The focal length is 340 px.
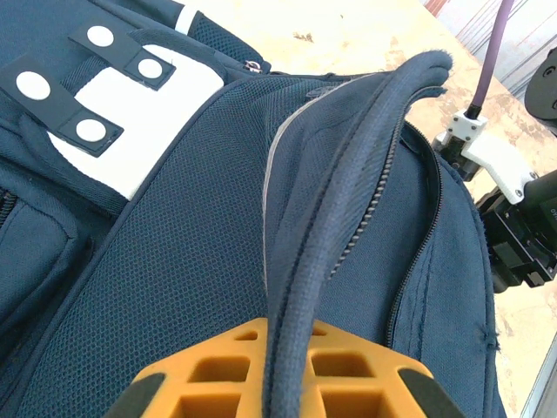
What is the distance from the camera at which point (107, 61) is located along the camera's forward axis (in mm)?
203

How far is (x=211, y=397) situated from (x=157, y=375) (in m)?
0.012

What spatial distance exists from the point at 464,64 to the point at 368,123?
0.598 m

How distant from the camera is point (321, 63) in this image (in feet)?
1.347

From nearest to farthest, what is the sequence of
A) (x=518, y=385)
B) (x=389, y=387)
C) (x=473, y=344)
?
1. (x=389, y=387)
2. (x=473, y=344)
3. (x=518, y=385)

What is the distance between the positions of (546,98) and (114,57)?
0.250 meters

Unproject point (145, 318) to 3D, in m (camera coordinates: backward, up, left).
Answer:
(-0.132, -0.044, 0.051)

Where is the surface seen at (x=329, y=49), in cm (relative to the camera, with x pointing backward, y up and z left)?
(-43.0, 20.1, -6.9)

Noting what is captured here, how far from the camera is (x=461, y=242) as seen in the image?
18.8 centimetres

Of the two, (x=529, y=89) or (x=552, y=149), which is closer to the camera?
(x=529, y=89)

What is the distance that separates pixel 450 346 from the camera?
15.9 centimetres

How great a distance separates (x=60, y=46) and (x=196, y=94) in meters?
0.080

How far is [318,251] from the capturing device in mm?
59

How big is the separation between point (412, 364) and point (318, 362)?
0.062 feet

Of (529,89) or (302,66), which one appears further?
(302,66)

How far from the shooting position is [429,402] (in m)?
0.053

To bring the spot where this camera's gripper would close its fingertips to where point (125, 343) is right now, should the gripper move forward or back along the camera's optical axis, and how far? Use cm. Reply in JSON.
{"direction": "forward", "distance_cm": 3.4}

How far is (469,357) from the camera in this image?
0.160m

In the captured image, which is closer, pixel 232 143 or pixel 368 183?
pixel 368 183

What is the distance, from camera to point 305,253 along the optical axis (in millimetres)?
59

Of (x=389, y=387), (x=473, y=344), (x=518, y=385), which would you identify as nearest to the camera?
(x=389, y=387)

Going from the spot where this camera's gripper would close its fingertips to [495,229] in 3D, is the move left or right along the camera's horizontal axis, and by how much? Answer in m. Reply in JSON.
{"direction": "right", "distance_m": 0.153}

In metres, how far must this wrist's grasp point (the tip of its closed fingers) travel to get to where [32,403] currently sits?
0.095

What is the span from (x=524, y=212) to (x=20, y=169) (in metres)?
0.312

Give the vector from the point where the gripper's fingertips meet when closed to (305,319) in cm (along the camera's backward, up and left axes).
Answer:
(3.7, 1.5, -0.4)

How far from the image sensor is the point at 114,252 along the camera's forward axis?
5.56 inches

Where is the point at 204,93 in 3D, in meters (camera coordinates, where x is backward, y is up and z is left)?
(-0.214, 0.071, 0.045)
